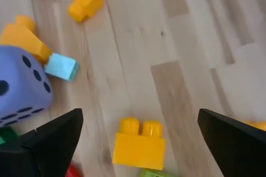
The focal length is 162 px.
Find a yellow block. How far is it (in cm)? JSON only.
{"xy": [139, 146], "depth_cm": 20.1}
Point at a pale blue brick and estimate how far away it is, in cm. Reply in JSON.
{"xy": [61, 67], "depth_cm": 23.6}
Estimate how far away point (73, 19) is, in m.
0.27
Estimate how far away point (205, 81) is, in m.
0.25
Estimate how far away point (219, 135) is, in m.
0.09
